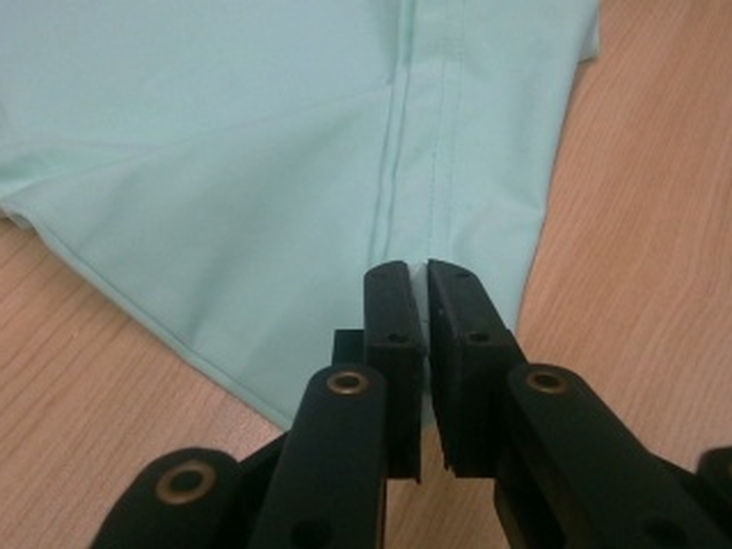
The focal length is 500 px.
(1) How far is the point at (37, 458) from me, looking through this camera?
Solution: 12.2cm.
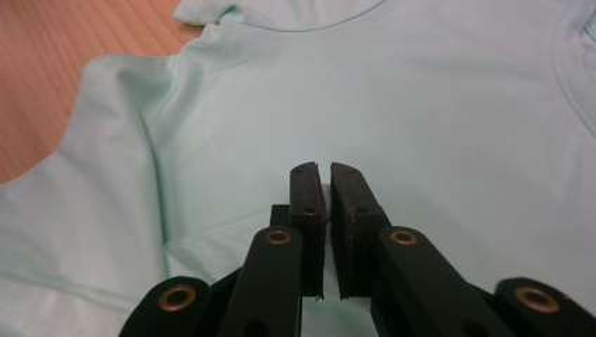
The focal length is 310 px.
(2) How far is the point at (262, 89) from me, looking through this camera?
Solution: 16.2cm.
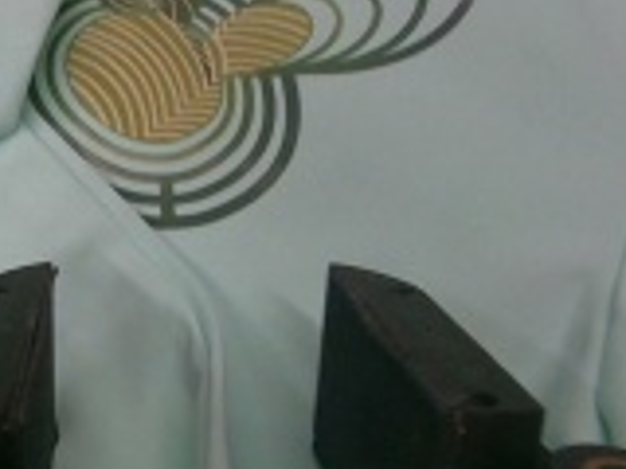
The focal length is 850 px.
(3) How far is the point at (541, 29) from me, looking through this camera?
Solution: 14.5cm.
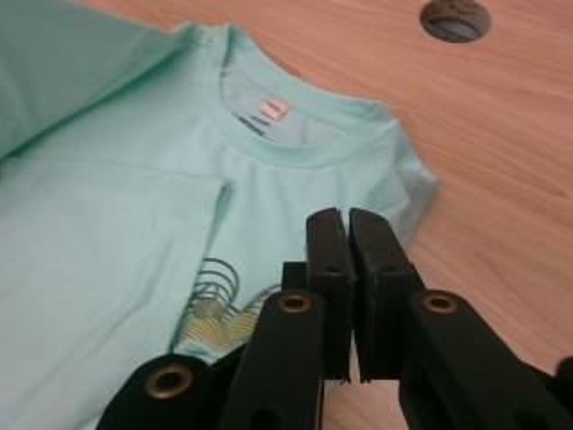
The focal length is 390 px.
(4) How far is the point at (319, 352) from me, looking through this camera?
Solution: 5.7cm.
